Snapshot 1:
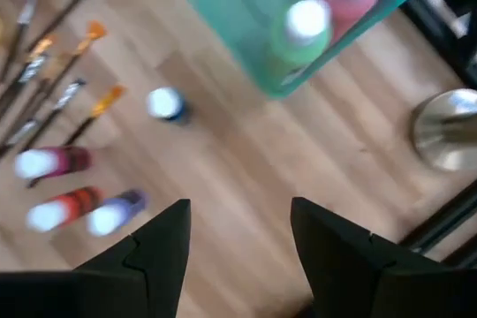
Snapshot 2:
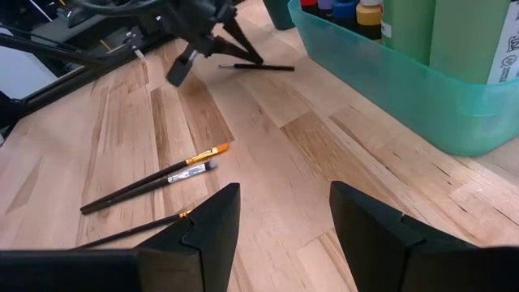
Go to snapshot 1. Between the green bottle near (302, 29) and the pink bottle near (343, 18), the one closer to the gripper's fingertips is the green bottle.
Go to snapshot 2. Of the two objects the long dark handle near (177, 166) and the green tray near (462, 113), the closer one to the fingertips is the green tray.
